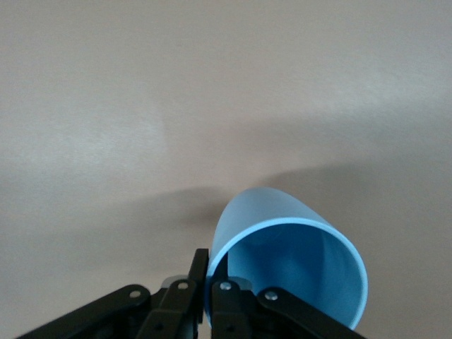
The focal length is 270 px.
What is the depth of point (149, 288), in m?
0.301
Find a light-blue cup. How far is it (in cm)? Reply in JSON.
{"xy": [278, 244], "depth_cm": 24.0}
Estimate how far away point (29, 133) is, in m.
0.274
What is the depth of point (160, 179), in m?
0.287
